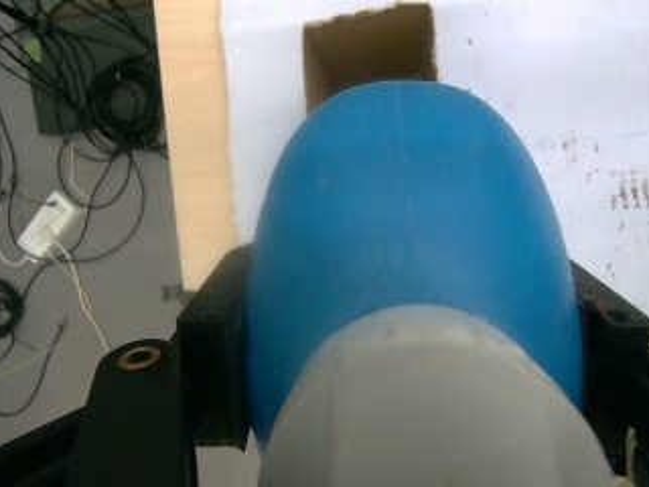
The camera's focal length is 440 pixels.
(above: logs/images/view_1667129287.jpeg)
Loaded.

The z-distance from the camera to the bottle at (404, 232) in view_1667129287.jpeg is 7.2 centimetres.
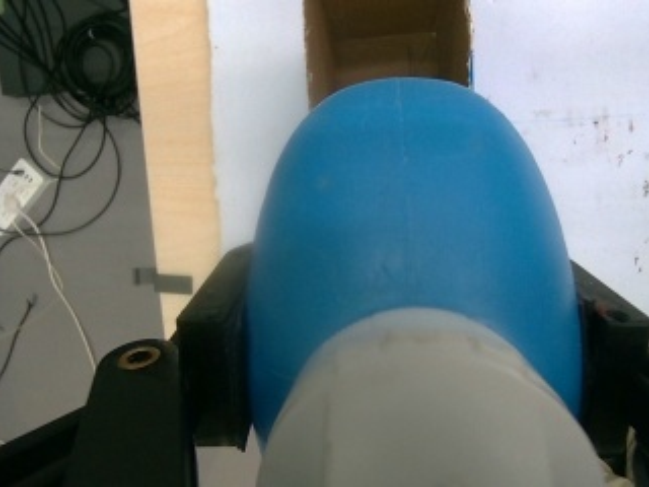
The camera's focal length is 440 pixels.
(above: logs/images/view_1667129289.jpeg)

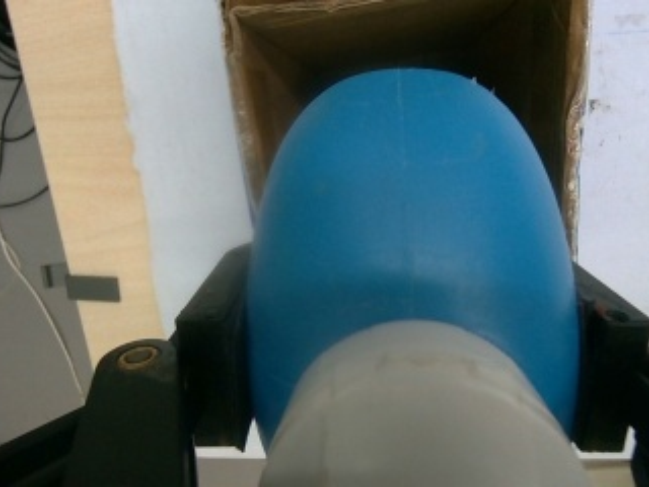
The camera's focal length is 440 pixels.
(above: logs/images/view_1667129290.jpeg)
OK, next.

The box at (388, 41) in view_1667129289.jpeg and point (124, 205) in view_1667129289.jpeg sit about 106.5 centimetres from each other.
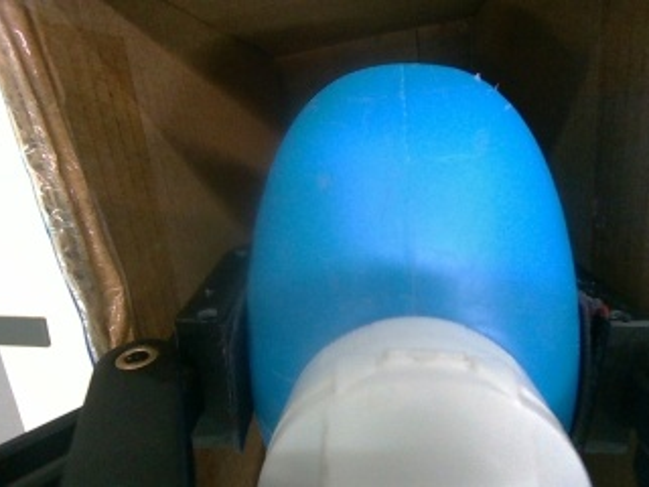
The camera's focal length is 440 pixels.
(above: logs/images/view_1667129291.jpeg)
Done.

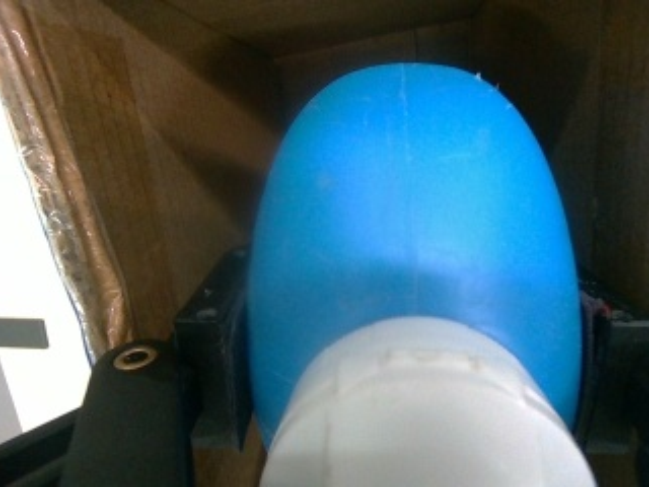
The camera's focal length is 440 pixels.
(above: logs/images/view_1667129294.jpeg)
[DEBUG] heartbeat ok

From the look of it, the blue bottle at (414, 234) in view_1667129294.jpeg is 7.0 centimetres from the camera.
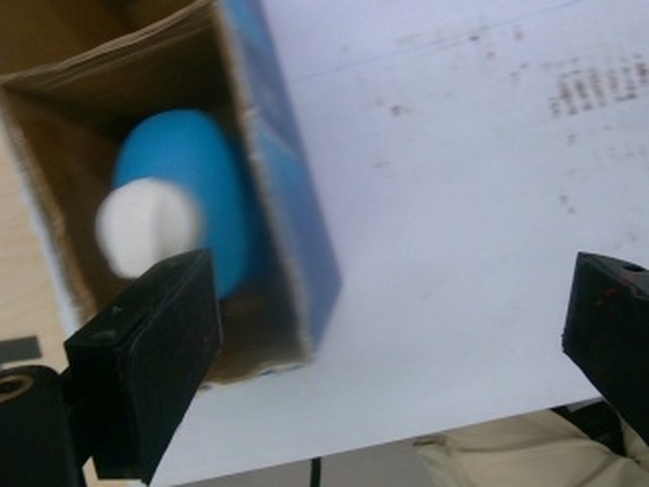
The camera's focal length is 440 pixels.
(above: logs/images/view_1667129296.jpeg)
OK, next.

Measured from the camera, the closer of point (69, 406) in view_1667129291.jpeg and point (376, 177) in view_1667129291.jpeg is point (376, 177) in view_1667129291.jpeg.
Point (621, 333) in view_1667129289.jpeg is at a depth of 7.1 centimetres.
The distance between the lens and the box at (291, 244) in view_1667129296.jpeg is 18.6 centimetres.
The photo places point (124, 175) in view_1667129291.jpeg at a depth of 8.5 centimetres.
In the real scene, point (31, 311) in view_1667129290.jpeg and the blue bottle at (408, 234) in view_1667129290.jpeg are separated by 141.0 centimetres, point to point.
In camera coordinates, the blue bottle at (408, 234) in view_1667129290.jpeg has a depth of 7.1 centimetres.
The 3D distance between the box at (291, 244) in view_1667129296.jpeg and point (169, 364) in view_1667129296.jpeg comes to 11.2 centimetres.
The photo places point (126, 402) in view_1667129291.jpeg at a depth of 6.0 centimetres.
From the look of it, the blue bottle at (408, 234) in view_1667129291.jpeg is 7.0 centimetres from the camera.
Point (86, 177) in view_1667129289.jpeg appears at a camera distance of 127.9 centimetres.
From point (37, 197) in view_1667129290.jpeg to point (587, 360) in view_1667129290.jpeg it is 131.9 centimetres.
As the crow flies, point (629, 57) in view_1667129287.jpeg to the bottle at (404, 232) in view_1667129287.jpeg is 50.9 centimetres.
